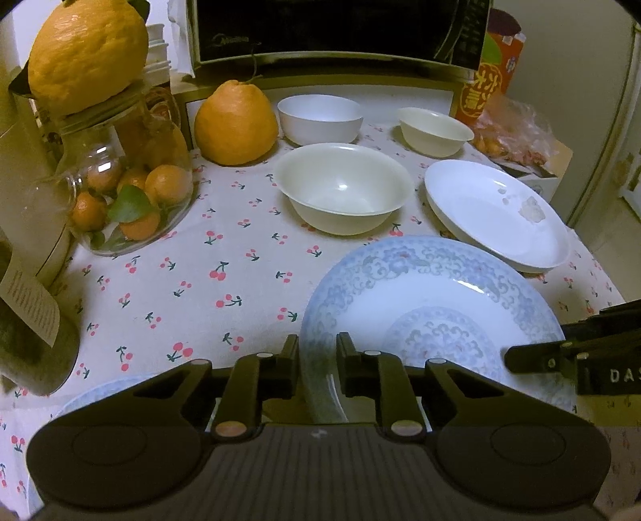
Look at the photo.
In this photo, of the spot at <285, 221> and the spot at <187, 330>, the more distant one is the spot at <285, 221>.
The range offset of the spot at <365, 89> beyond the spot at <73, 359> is 10 inches.
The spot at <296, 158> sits 10 inches from the camera.
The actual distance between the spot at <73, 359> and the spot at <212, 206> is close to 7 inches.
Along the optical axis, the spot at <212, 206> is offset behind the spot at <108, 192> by 2 inches.
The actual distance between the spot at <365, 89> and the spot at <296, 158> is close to 10 inches.
